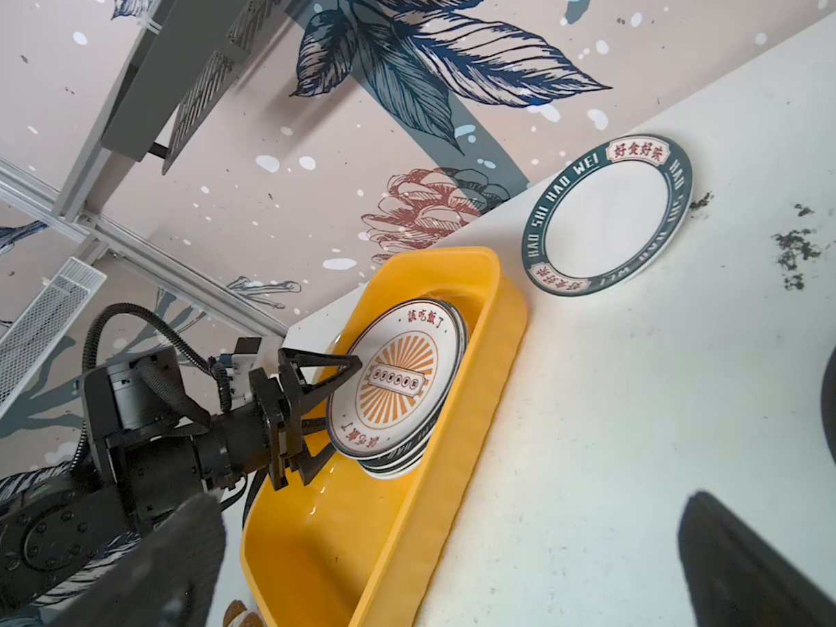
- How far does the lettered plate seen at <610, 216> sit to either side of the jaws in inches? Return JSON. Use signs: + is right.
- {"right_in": 6.3}
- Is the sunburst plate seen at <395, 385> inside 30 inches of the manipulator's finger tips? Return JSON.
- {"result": true}
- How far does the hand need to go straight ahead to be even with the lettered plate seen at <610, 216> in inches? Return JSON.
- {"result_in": 14.3}
